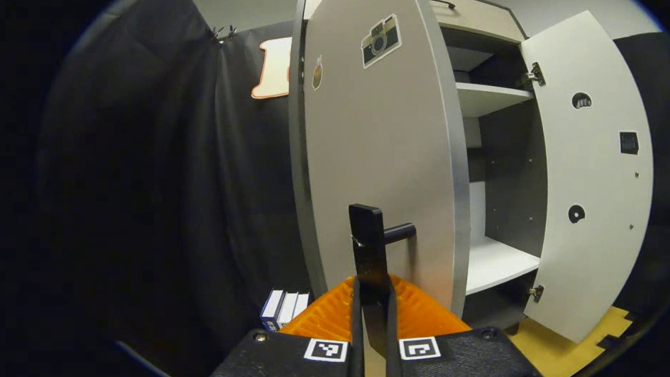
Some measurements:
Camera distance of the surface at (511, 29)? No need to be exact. 0.27 m
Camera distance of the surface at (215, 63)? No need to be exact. 0.69 m
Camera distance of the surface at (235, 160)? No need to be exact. 0.76 m
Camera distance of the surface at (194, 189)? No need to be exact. 0.61 m
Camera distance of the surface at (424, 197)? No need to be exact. 0.11 m
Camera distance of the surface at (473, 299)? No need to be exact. 0.54 m
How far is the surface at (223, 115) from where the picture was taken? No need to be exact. 0.74 m
